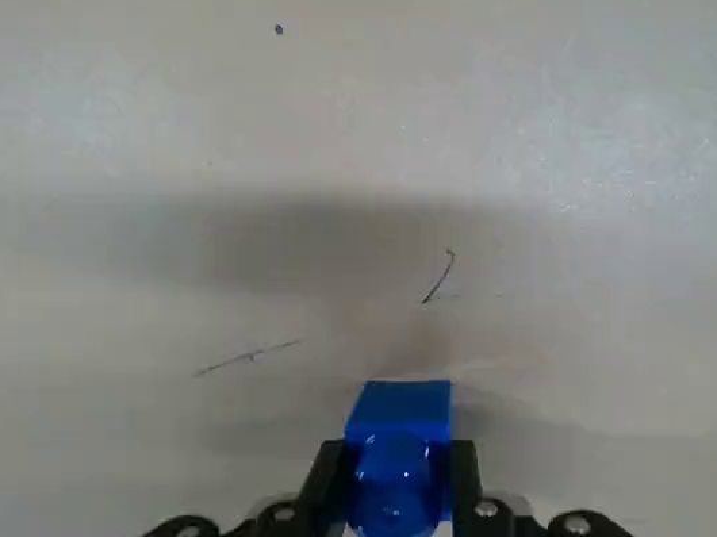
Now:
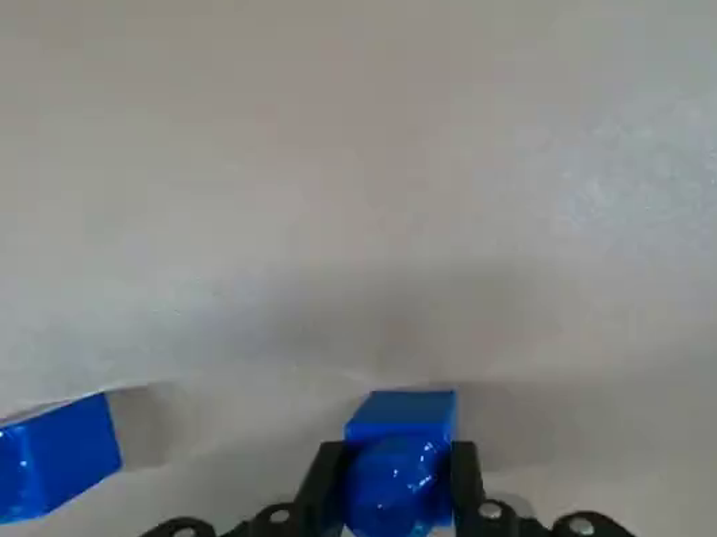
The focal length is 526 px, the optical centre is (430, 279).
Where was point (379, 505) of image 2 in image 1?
moved
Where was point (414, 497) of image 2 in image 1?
moved
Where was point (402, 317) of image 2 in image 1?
out of view
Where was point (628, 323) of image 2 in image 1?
out of view
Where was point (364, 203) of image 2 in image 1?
out of view
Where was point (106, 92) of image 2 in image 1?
out of view
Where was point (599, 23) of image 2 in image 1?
out of view
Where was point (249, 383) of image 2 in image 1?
out of view
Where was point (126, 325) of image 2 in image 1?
out of view
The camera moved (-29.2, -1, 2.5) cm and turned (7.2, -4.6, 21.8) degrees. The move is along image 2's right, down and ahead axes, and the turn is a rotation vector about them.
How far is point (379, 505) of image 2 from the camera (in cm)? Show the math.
Same point in image 1: it moved, so can't triangulate
Depth ≈ 13.1 cm
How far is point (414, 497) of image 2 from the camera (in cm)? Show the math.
Same point in image 1: it moved, so can't triangulate
Depth ≈ 13.3 cm
